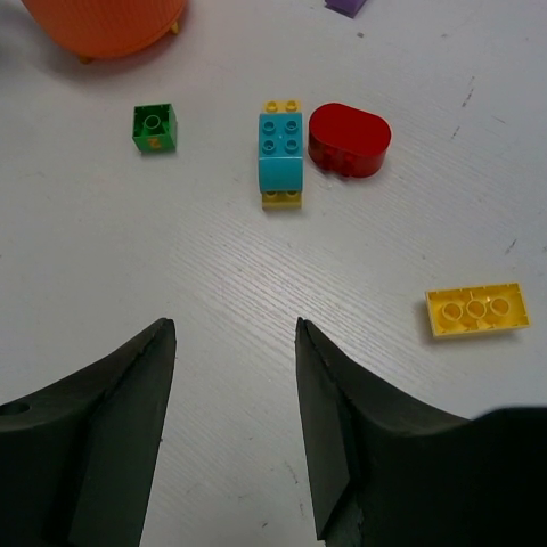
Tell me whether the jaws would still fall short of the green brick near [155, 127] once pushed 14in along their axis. no
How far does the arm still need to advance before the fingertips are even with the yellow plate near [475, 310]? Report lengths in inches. about 3.8in
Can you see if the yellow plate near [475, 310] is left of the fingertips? no
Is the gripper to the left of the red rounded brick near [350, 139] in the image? yes
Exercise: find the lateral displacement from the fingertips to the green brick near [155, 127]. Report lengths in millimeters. left: 75mm
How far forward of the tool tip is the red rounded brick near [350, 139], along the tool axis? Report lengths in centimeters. about 21.3cm
